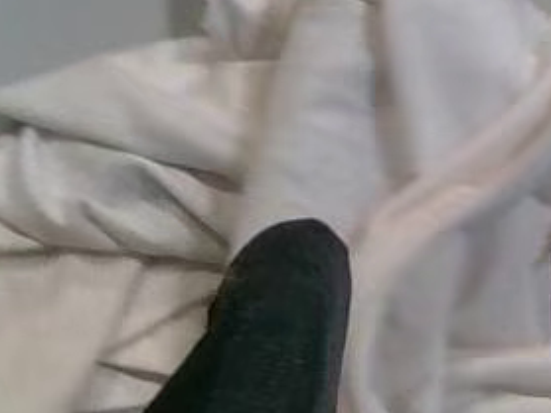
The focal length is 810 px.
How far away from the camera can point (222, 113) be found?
0.262 m

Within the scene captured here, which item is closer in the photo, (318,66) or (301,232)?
(301,232)

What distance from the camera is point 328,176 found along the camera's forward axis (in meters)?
0.208

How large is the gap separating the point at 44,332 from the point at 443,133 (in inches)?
5.34

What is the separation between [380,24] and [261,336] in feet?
0.514

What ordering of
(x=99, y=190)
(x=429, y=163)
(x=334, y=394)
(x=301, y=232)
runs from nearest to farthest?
(x=334, y=394) < (x=301, y=232) < (x=429, y=163) < (x=99, y=190)

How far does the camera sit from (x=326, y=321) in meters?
0.077

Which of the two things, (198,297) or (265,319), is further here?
(198,297)

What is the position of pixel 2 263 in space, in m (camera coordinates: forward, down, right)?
(0.268, 0.018, -0.086)

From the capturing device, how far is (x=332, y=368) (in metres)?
0.075

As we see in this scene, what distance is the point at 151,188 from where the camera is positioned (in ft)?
0.849

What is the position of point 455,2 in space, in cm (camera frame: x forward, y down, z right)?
(21.1, -5.5, 4.9)

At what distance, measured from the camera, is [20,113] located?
28.1 cm

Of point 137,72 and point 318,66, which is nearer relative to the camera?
point 318,66

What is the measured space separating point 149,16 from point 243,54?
0.085 metres

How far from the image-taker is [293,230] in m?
0.095

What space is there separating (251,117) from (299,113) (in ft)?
0.145

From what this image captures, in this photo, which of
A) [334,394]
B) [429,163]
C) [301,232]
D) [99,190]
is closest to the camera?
[334,394]

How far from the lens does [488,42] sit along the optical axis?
0.209m

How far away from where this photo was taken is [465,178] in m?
0.196

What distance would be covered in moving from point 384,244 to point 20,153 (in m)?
0.139

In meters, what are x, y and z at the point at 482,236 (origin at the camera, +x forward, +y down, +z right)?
(0.200, 0.008, 0.053)

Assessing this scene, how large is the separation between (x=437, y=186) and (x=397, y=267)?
0.083ft
